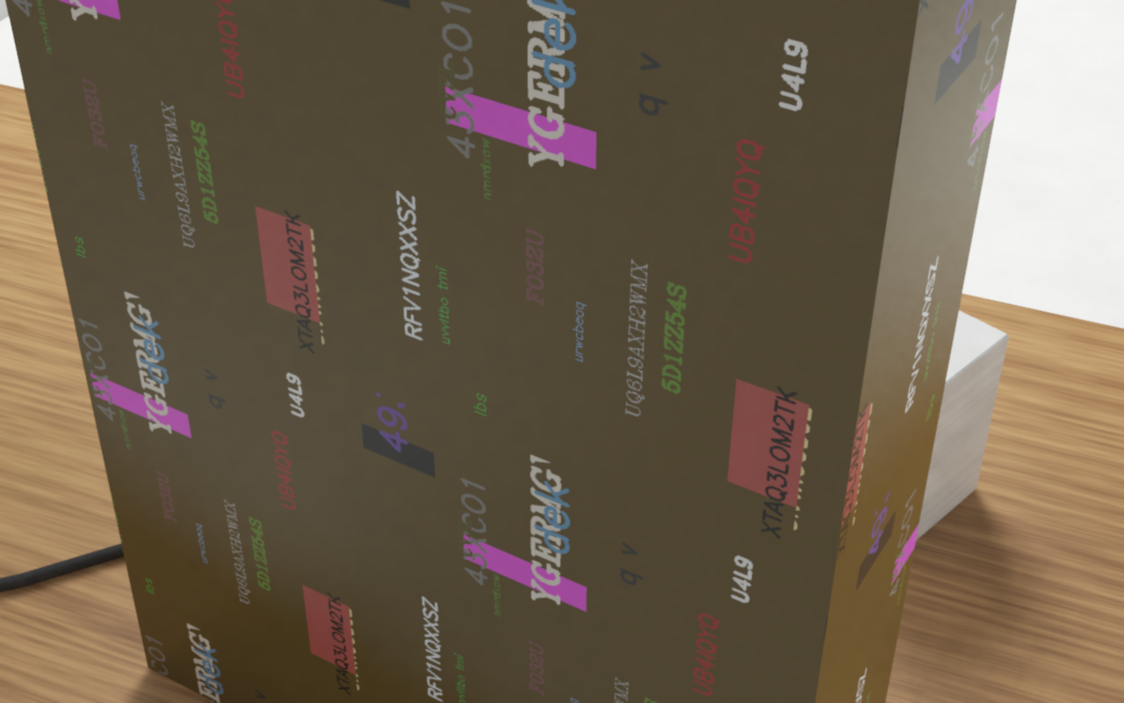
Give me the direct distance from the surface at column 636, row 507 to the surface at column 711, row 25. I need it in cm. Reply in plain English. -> Roughly 11.5 centimeters in a straight line.
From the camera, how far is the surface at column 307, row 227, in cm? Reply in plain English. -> I'd say 36.1 centimeters.
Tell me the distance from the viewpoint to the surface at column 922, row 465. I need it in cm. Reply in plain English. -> Estimated at 37.6 centimeters.
